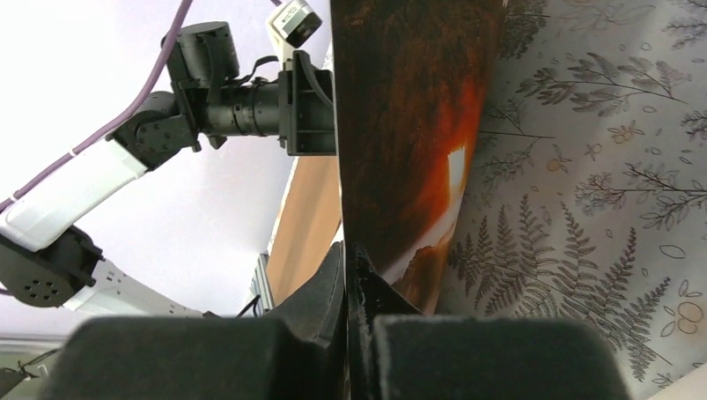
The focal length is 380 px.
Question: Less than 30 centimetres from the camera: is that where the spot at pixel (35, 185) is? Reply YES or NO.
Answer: NO

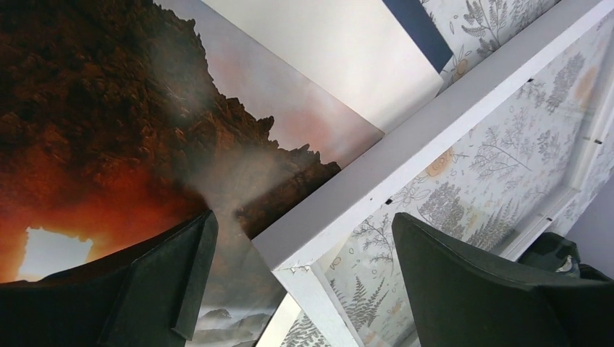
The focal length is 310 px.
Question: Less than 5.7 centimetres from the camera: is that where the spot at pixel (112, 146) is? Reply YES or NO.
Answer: NO

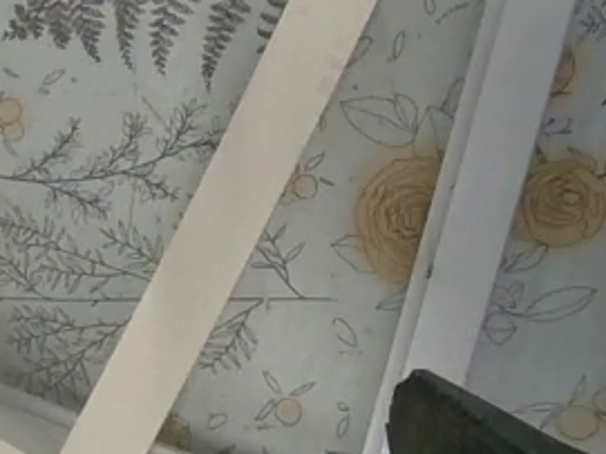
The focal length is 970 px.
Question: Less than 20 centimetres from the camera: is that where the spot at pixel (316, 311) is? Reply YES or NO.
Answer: NO

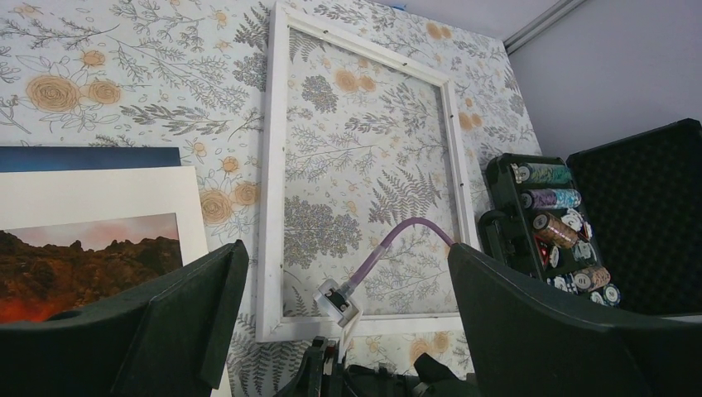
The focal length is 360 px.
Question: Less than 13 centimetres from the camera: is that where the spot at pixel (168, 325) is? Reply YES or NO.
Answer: YES

